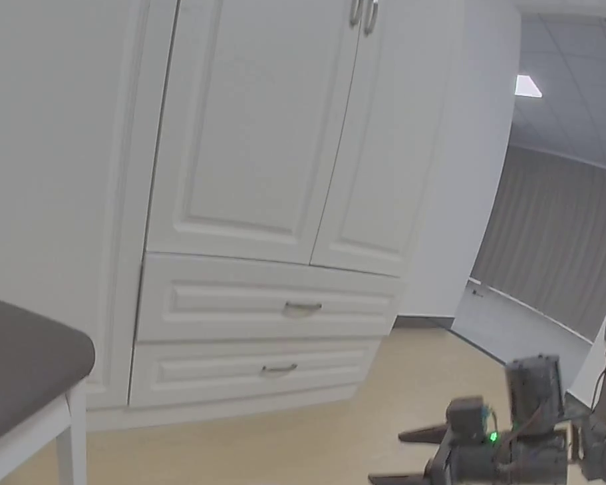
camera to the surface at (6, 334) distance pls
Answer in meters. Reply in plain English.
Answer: From where the picture was taken, the surface at (6, 334) is about 0.220 meters away.
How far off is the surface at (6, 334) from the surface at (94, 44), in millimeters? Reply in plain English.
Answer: The distance separating the surface at (94, 44) and the surface at (6, 334) is roughly 481 millimeters.
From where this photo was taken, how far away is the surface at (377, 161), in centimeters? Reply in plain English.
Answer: From where the picture was taken, the surface at (377, 161) is about 91.4 centimeters away.
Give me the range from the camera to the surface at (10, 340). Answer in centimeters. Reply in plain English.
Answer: Along the camera's viewing axis, the surface at (10, 340) is 21.3 centimeters out.
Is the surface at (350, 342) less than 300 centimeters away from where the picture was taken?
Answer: yes
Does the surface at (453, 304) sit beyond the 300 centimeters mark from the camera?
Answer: no
